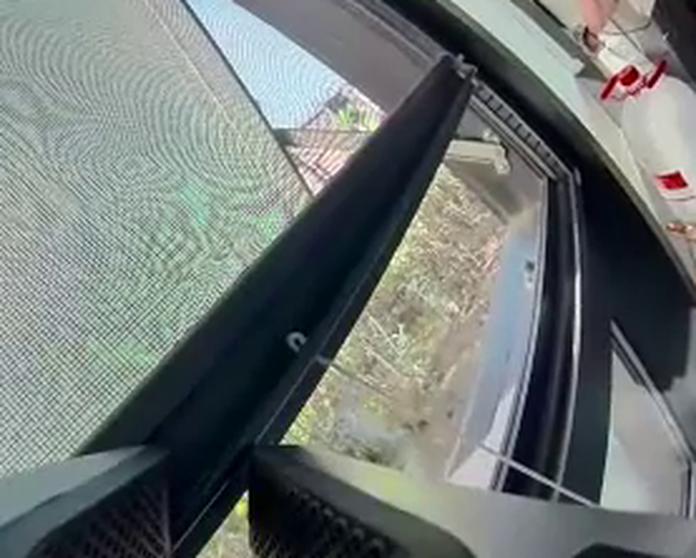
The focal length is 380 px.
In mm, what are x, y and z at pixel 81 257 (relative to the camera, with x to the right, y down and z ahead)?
(-287, -22, 345)

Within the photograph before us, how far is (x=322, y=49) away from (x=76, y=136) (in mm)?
343

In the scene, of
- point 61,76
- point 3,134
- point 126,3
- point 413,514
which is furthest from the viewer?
point 126,3

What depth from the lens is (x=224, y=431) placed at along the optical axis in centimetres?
10.7

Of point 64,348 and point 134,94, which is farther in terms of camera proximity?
point 134,94

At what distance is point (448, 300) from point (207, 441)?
2.435 m

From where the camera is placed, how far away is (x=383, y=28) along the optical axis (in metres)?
0.408

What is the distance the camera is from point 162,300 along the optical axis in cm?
42.3

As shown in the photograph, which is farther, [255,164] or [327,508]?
[255,164]

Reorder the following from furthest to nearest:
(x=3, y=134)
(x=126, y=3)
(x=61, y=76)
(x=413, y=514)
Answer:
(x=126, y=3), (x=61, y=76), (x=3, y=134), (x=413, y=514)

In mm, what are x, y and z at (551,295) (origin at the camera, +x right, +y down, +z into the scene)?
(158, 13, 303)

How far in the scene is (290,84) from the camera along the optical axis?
0.517 m

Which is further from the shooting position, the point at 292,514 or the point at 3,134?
the point at 3,134

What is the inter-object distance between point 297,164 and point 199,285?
0.251 meters

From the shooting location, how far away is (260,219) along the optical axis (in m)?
0.575

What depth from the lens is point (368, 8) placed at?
0.396 m

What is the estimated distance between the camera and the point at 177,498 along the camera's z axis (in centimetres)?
9.5

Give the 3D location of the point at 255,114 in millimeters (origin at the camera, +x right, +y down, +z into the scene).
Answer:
(-129, -251, 536)

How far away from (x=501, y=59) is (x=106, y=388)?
1.942ft

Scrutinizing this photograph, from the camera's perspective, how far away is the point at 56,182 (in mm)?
326

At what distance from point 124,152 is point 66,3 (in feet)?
0.791

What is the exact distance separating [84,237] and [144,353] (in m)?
0.156

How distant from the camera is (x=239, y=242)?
538 millimetres
